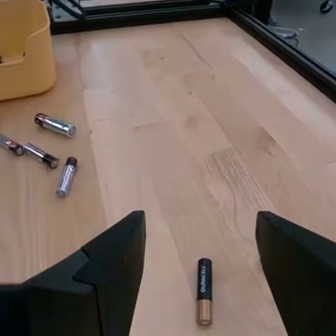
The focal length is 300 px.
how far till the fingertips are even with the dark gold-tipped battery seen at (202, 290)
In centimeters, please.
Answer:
6.8
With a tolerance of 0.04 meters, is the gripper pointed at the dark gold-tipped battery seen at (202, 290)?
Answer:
Nope.
